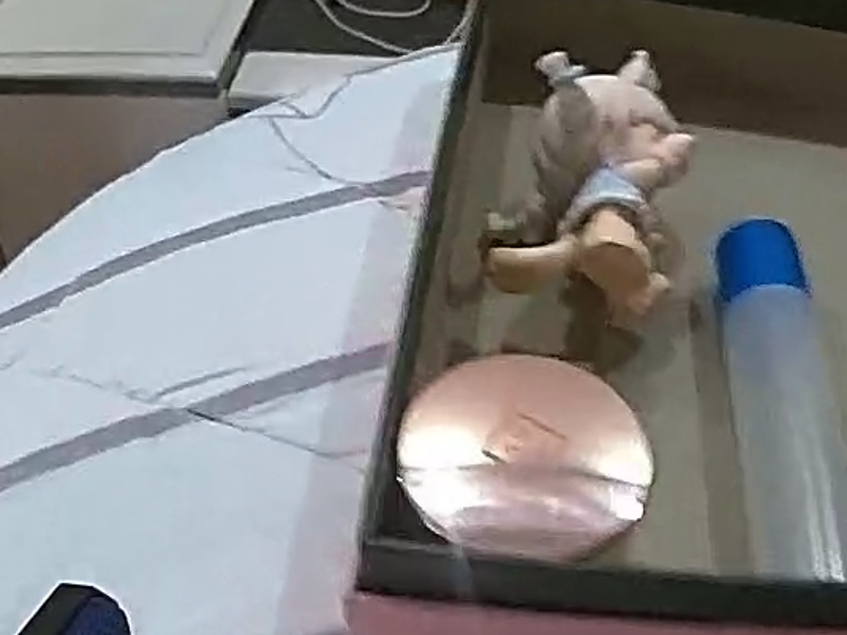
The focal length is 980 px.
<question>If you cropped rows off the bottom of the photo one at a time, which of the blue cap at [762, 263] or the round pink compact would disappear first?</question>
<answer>the round pink compact</answer>
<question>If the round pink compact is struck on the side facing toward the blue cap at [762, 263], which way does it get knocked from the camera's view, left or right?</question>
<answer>left</answer>
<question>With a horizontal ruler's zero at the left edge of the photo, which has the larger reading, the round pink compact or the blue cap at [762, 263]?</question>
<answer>the blue cap</answer>
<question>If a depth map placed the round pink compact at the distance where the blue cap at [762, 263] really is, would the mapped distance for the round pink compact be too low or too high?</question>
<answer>too high</answer>
